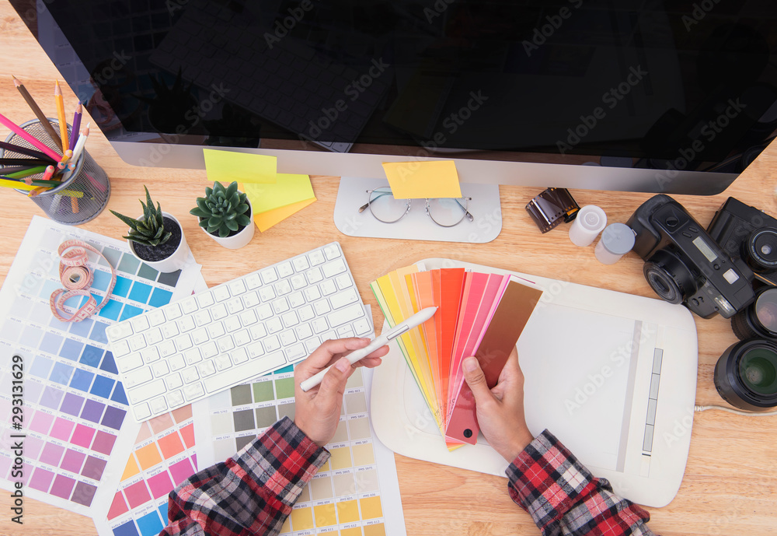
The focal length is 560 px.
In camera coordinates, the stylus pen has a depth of 53.5 centimetres.
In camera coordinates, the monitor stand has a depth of 65.3 centimetres.
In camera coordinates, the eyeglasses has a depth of 65.7 centimetres.
